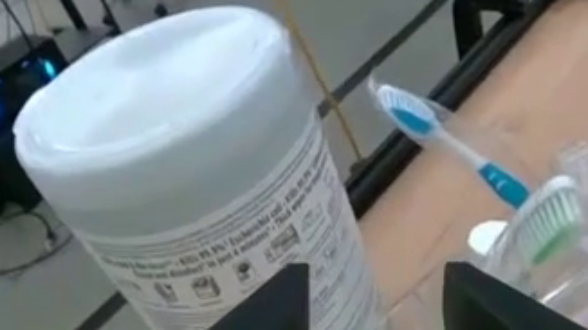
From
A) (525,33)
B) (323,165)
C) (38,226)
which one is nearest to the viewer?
(323,165)

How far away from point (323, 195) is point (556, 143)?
10.80 inches

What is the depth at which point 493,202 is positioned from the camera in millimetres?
401

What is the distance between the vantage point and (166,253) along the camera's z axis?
19.6 cm

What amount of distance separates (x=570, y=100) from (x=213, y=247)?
368 millimetres

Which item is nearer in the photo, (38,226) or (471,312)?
(471,312)

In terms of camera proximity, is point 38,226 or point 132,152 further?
point 38,226

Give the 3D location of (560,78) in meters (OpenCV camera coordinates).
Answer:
(0.224, -0.073, 0.482)

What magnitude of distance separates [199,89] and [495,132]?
324 mm

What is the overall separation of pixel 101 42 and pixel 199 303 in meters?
3.00

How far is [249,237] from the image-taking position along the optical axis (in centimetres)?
20.0

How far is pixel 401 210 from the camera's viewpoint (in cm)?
42.5

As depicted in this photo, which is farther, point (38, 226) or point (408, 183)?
point (38, 226)

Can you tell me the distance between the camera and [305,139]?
8.36 inches

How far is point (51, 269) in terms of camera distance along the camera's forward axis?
1.91 m

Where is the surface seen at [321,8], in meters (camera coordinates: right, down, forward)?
(0.137, -0.749, 2.812)

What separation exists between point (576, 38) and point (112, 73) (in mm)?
444

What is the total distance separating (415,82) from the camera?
208.8cm

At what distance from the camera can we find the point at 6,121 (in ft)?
7.12

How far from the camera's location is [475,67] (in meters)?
0.51

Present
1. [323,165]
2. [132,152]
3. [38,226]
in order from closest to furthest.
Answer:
[132,152] < [323,165] < [38,226]

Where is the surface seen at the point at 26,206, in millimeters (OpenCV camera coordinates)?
(-1016, 159, 2254)

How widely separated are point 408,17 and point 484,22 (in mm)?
1960
